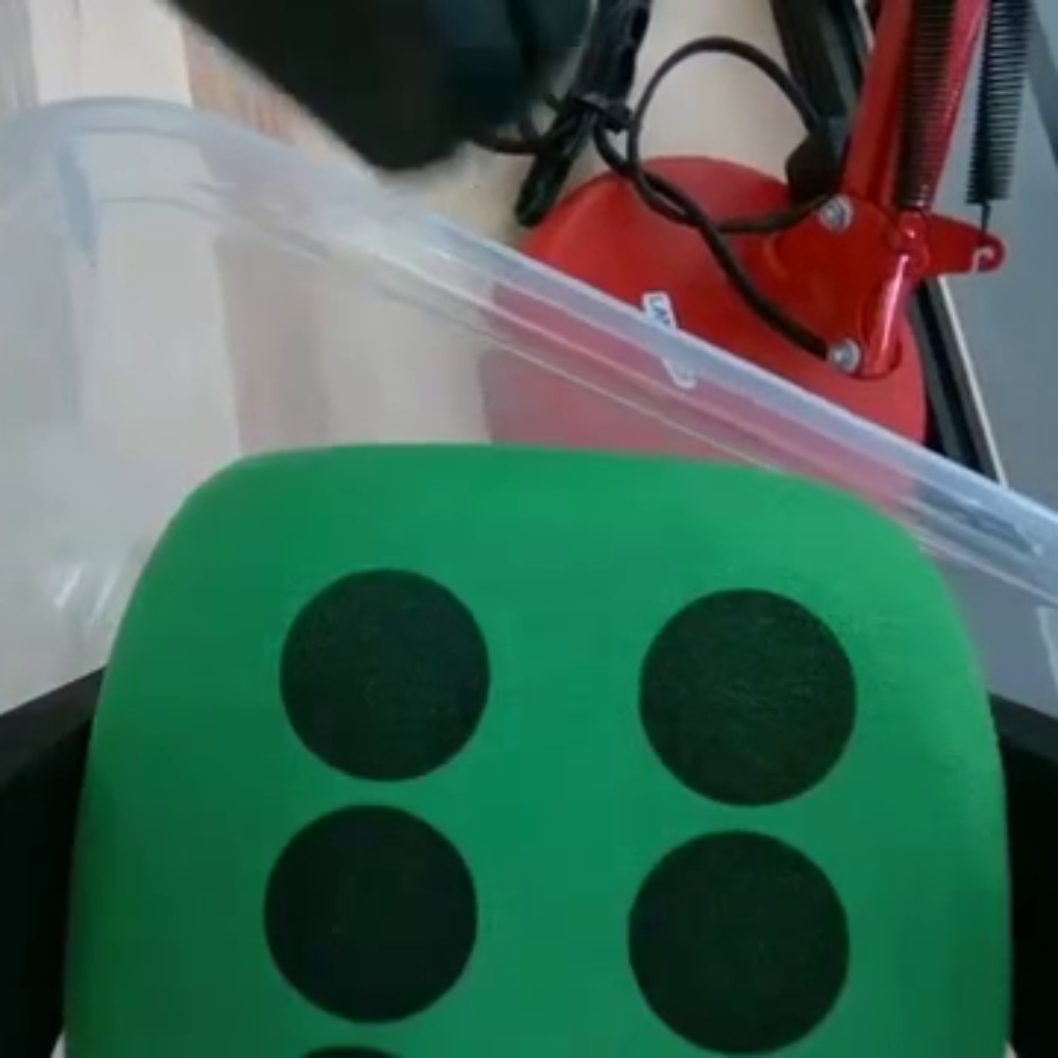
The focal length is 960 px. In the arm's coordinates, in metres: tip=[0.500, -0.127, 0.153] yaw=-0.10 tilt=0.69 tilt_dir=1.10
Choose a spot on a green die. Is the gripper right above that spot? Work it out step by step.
Green die: pixel (548, 762)
Spot straight below the gripper: (519, 695)
Gap right in the picture ≈ -0.013 m, ignoring height (the point only appears right of the landing spot because of the viewpoint)
Gap up in the picture ≈ -0.008 m
Picture right, in the arm's axes = (cos(yaw), sin(yaw)) = (cos(-0.10), sin(-0.10)) = (0.995, -0.100)
Picture up, in the arm's axes = (-sin(yaw), cos(yaw)) = (0.100, 0.995)
Move = gap right × picture right + gap up × picture up = -0.013 × (0.995, -0.100) + (-0.008) × (0.100, 0.995) = (-0.014, -0.007) m
New position = tip + move = (0.500, -0.127) + (-0.014, -0.007) = (0.486, -0.134) m
Length of the move = √((-0.014)² + (-0.007)²) = 0.016 m
Lined up (within 0.02 m)? 0.016 < 0.02, so yes
